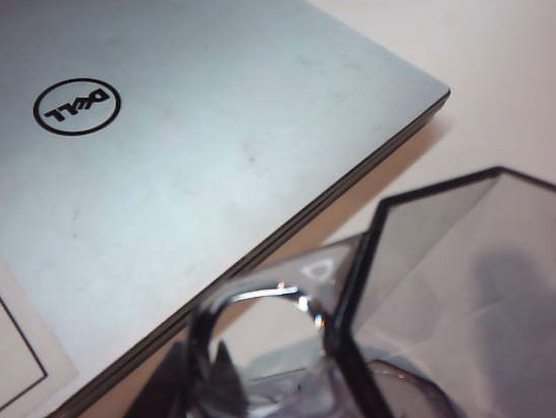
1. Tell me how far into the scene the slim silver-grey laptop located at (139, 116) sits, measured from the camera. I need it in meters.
about 0.223 meters
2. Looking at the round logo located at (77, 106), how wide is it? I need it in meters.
about 0.040 meters
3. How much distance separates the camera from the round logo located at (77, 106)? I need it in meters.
about 0.225 meters
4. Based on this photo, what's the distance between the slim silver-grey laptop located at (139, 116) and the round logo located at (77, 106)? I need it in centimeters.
about 3.0 centimeters
